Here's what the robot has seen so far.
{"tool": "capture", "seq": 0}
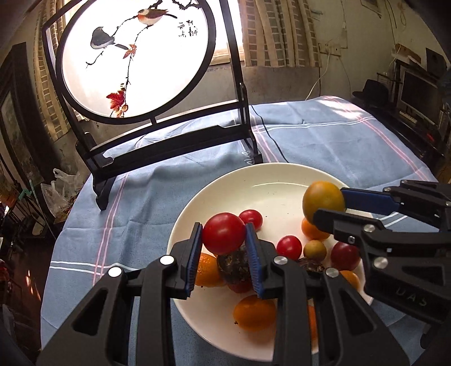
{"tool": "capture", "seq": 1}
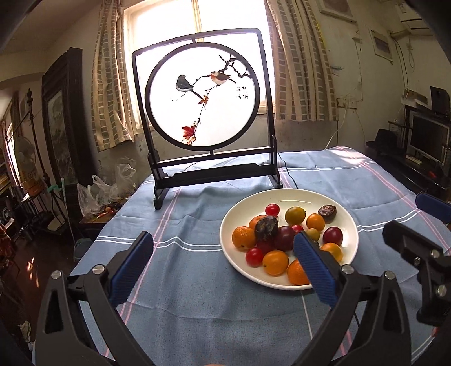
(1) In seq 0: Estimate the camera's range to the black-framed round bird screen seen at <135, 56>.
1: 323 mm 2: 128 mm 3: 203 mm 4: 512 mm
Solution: 3
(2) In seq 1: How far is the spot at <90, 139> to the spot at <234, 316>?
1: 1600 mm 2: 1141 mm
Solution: 1
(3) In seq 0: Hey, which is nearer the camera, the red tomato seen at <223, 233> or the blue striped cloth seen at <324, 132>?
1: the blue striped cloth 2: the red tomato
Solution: 2
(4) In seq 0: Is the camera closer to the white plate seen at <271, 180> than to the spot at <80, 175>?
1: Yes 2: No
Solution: 1
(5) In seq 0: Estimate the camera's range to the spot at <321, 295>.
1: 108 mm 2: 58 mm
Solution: 2
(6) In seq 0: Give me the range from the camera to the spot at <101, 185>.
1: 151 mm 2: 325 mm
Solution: 2
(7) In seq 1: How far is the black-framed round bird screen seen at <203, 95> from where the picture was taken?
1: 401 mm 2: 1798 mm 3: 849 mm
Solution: 1
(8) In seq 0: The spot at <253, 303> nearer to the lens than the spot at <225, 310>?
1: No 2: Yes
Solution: 2
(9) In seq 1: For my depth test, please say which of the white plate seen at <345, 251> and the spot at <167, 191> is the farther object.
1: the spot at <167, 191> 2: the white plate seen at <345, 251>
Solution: 1
